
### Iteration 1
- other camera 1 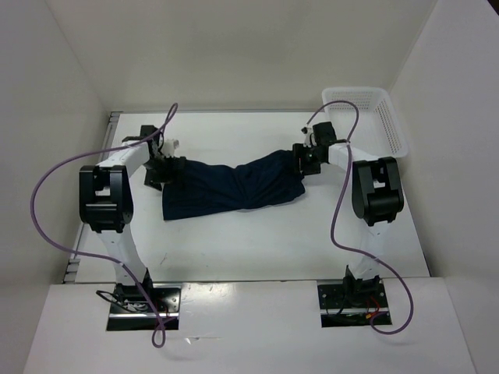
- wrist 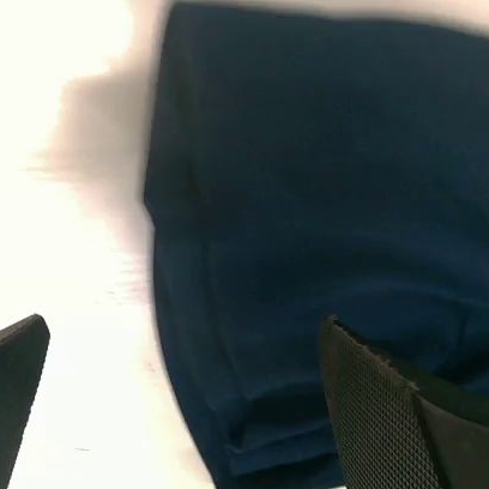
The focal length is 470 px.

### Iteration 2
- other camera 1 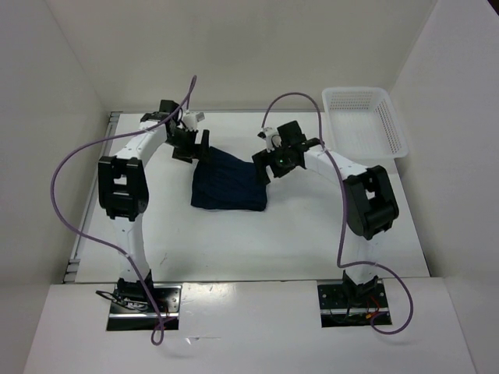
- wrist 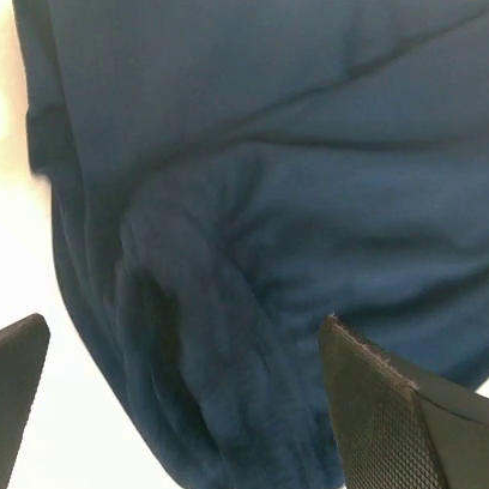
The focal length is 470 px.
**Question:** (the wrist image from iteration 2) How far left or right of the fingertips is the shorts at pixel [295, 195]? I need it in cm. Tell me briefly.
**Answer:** Estimate: 4.6 cm right.

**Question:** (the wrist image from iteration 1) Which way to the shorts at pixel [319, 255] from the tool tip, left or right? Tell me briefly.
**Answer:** Right, no doubt.

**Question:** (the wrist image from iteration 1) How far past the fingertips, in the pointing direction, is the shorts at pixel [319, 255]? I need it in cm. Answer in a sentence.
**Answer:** It's 5.4 cm.

